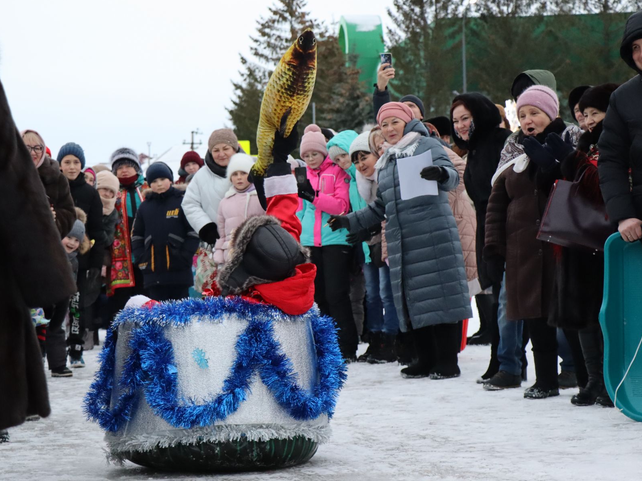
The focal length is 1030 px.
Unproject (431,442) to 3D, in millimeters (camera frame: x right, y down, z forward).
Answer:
(530, 976, 4956)

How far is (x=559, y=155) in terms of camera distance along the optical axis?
614 centimetres

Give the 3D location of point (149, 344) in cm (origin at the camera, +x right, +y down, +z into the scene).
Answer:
(-70, 43, 419)

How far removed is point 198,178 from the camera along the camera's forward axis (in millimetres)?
9048

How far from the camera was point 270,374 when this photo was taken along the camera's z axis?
4.27m

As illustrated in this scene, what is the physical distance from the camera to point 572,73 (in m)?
41.5

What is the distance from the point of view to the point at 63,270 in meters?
3.01

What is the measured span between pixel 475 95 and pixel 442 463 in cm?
386

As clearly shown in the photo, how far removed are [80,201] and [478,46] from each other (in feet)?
131

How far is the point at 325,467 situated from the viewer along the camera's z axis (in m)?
4.43

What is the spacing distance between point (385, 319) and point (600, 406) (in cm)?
305

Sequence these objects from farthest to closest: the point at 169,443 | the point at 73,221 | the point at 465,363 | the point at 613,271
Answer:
the point at 465,363
the point at 73,221
the point at 613,271
the point at 169,443

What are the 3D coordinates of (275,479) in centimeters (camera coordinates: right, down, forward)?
(-18, 97, 416)

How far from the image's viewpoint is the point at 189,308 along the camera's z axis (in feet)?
14.0

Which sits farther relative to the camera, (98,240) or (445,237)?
(98,240)

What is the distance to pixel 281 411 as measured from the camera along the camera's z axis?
14.1 feet

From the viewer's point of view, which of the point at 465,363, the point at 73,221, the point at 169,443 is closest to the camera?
the point at 169,443

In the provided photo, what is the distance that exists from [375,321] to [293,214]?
446 centimetres

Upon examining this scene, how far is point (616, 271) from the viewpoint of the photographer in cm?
572

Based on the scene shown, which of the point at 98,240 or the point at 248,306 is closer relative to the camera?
the point at 248,306

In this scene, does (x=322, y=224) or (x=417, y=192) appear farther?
(x=322, y=224)

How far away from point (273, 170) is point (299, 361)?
99cm

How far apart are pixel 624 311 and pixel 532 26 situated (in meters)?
41.0
